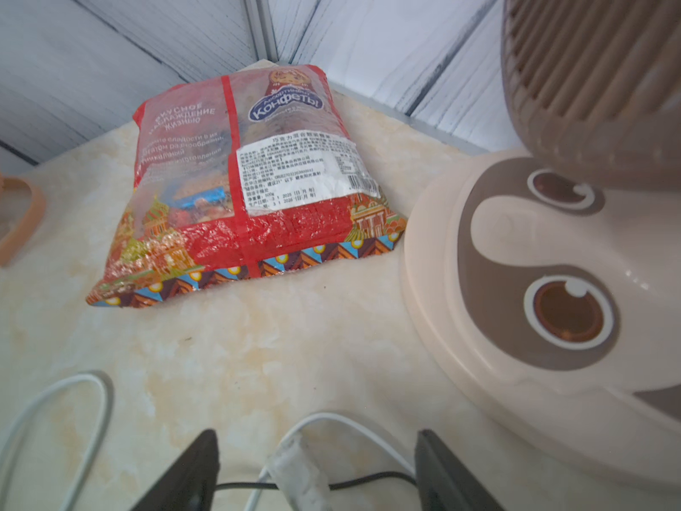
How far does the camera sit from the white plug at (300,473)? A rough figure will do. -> Approximately 14 cm.
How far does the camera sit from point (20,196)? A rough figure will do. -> Approximately 27 cm.
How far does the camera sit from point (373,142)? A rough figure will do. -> Approximately 29 cm.
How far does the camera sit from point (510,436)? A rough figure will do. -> Approximately 15 cm.
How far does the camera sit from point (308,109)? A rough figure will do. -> Approximately 24 cm.
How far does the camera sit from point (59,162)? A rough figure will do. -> Approximately 31 cm.
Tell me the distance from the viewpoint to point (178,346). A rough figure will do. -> Roughly 18 cm from the viewpoint.
